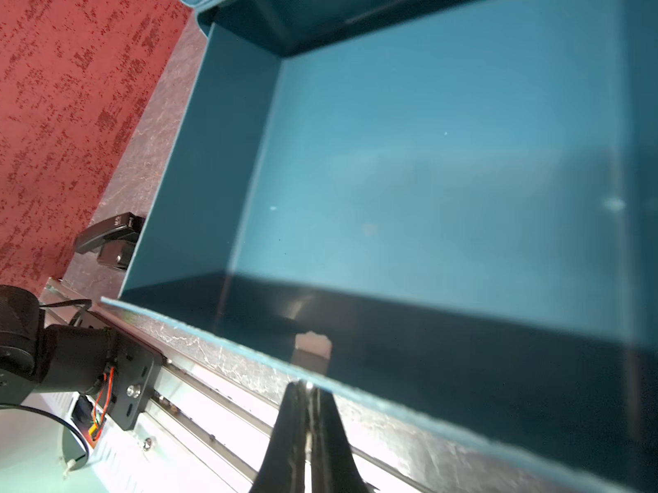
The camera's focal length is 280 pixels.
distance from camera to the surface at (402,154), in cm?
About 14 cm.

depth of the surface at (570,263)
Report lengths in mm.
108 mm, roughly.

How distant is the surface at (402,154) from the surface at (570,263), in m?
I'd say 0.08 m.

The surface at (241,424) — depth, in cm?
The depth is 22 cm.

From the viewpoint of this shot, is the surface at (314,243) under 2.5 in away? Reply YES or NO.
NO

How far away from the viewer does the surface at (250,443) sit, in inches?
It's about 8 in away.

